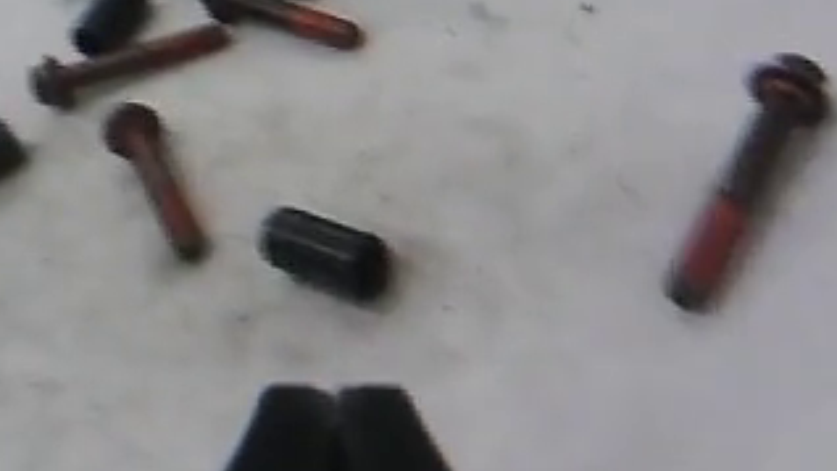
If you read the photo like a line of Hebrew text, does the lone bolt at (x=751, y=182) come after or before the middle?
Before.
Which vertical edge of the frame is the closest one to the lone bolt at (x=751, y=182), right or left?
Right.
